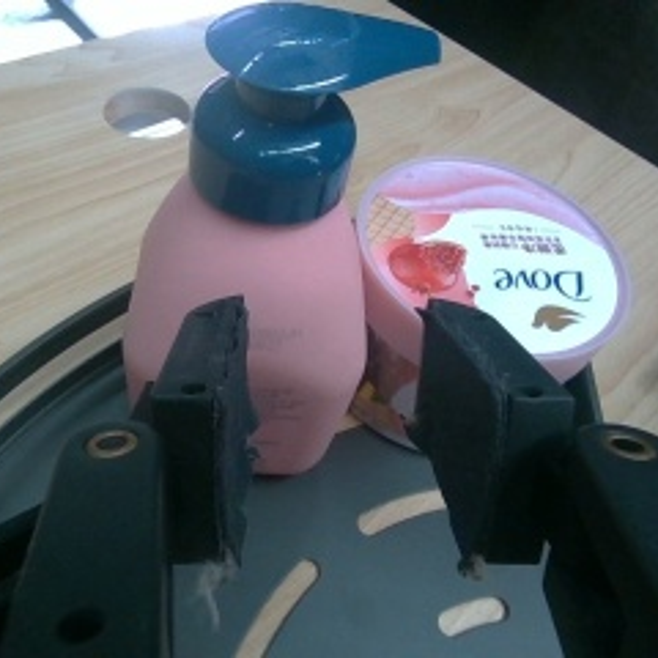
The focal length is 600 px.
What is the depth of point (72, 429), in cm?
21.9
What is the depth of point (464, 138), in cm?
37.4
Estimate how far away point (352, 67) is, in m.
0.119
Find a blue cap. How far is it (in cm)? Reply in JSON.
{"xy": [297, 53], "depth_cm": 12.0}
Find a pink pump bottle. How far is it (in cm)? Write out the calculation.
Location: (248, 237)
Opposite edges: (162, 207), (357, 254)
Size in the image = sqrt((357 - 162)**2 + (254 - 207)**2) = 201 px
Real size ~ 5.1 cm
Distance = focal length * real size / size in the image = 600 * 5.1 / 201 = 15.2 cm
